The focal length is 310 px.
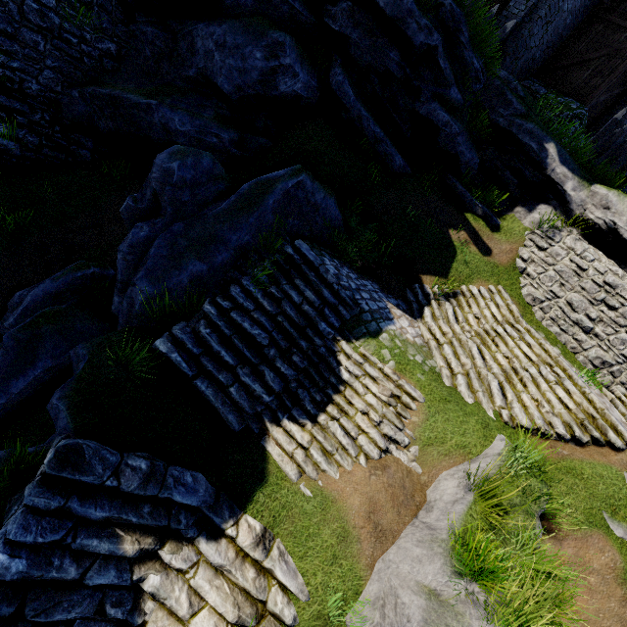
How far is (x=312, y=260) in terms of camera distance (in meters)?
7.43

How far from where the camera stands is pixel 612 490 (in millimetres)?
5652

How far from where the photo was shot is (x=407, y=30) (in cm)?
833

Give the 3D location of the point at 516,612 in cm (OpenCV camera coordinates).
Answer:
(238, 351, 368)

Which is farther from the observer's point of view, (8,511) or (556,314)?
(556,314)

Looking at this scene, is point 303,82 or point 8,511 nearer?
point 8,511

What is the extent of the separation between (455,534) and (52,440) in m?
7.01

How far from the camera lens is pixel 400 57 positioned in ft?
29.1

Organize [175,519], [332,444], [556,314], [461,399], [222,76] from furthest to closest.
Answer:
[556,314] > [222,76] > [461,399] > [332,444] > [175,519]

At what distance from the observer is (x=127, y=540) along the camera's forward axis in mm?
4074

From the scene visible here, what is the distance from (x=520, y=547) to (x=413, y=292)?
6.73 m

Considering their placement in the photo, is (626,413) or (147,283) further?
(626,413)

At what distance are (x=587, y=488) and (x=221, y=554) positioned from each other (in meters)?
6.32

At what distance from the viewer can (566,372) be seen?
7.99m

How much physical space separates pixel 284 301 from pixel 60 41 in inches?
359

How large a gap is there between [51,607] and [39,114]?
1138 centimetres

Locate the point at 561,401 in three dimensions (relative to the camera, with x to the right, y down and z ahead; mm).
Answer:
(5623, 1985, 7098)

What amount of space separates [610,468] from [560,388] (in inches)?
73.8

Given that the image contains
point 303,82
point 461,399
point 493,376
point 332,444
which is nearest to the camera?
point 332,444

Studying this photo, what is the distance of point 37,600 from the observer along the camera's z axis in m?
3.53

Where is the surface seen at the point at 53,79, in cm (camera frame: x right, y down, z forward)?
(-706, -634, 851)

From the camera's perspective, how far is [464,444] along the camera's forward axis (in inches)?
230

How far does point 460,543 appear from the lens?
174 inches
